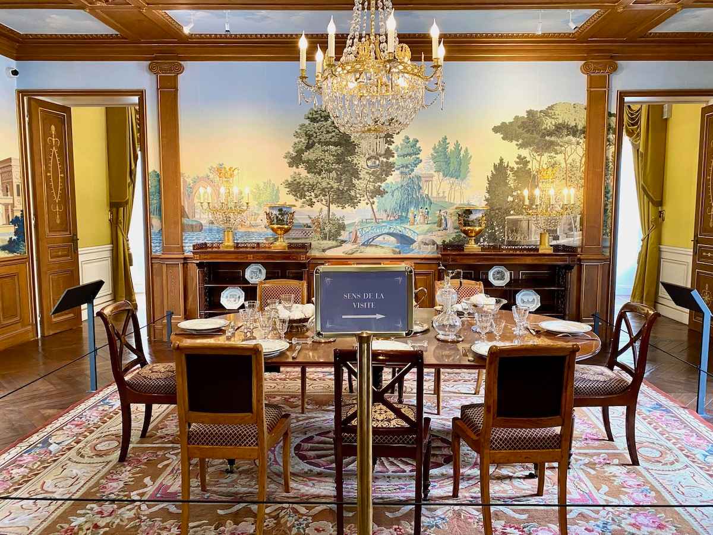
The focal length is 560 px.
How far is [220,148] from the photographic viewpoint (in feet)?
21.7

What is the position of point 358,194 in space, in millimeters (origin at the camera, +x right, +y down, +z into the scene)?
(25, -868, 6656)

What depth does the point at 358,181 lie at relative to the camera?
261 inches

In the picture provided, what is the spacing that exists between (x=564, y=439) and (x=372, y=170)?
4.49 meters

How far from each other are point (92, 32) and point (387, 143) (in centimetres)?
353

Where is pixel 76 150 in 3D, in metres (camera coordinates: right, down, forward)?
(-4.15, -1.74, 8.29)

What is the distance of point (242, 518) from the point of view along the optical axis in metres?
2.87

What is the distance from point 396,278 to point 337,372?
935 mm

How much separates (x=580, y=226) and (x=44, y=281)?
653 cm

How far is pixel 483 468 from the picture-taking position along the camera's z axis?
2686 millimetres

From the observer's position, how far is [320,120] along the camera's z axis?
6586mm

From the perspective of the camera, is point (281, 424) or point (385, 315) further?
point (281, 424)

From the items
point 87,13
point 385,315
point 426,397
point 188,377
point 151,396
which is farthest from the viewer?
point 87,13

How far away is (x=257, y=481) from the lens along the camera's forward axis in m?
3.23

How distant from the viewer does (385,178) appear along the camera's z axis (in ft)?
21.8

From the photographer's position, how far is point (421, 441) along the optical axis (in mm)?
2701

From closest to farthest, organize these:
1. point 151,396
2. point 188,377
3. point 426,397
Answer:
point 188,377 < point 151,396 < point 426,397

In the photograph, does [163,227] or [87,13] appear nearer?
[87,13]

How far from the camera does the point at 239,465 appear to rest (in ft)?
11.4

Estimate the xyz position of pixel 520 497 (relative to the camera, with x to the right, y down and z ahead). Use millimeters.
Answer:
(907, 1273, 3096)

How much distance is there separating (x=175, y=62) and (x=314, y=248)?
269cm

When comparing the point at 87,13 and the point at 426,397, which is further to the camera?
the point at 87,13

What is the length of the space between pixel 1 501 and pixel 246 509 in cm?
135
